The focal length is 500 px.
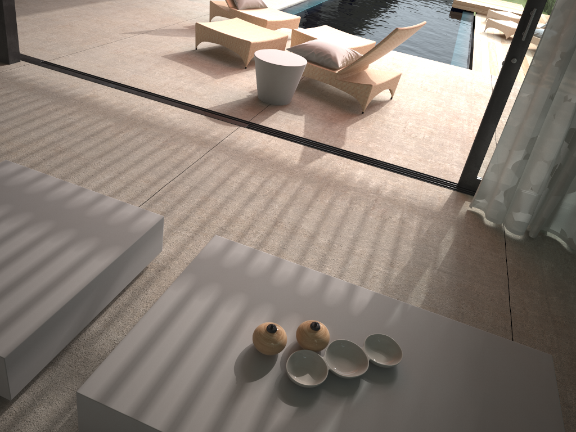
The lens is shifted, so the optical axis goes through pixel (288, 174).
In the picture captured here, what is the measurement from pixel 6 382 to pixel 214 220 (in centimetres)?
133

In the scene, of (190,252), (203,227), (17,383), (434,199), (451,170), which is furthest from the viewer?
(451,170)

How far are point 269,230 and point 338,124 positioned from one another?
5.94ft

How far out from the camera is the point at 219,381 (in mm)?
1565

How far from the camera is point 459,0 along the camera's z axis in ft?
45.4

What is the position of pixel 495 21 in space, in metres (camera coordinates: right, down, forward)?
(4.71, -3.48, 11.30)

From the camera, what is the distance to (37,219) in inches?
83.0

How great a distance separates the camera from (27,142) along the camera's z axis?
3.14 meters

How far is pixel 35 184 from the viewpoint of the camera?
2.33 meters

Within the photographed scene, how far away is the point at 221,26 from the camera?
5.52 metres

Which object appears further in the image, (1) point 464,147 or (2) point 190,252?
(1) point 464,147

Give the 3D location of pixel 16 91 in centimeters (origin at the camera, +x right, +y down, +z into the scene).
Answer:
(-206, -62, 377)

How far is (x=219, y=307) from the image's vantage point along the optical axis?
72.3 inches

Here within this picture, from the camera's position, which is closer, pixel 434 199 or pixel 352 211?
pixel 352 211

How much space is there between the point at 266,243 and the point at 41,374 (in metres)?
1.21

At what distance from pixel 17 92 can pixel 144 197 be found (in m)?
1.73

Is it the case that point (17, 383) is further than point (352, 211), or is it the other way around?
point (352, 211)

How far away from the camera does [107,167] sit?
3.04 m

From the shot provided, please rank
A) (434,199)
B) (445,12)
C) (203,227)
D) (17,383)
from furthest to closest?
(445,12)
(434,199)
(203,227)
(17,383)

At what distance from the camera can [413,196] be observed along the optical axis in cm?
336

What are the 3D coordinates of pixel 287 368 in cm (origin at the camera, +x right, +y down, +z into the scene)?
(0, 63, 162)

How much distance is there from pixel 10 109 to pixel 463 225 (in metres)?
3.18

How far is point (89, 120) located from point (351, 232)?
6.72ft
